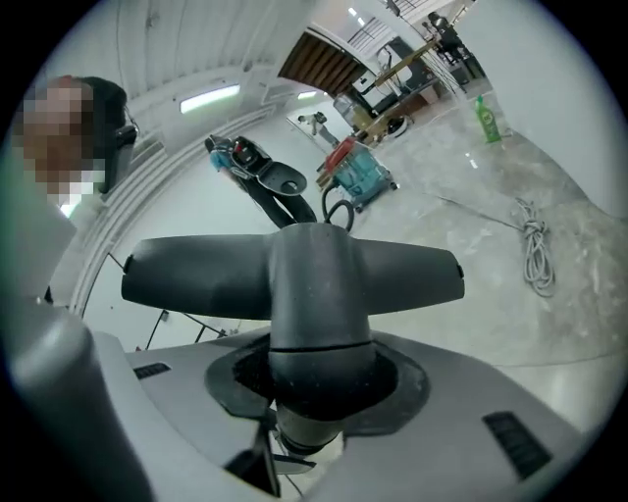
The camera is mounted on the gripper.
Question: What's the distance from my viewpoint to the spot at x=197, y=215?
Answer: about 2.21 meters

Question: Which has the larger distance to the camera, the spot at x=183, y=226 or the spot at x=377, y=168?
Answer: the spot at x=183, y=226

Question: Could you estimate how far the spot at x=279, y=120 is from the camera?
Answer: about 3.35 meters

Question: How far away does the spot at x=196, y=328 sit from the point where this was shot?
Answer: about 1.58 meters

Question: So how far away from us is the spot at x=204, y=181 in this picture?
Answer: about 2.30 meters

Question: Tell me how far into the scene the spot at x=342, y=224 sits, measured from the camera.
Answer: about 1.12 meters

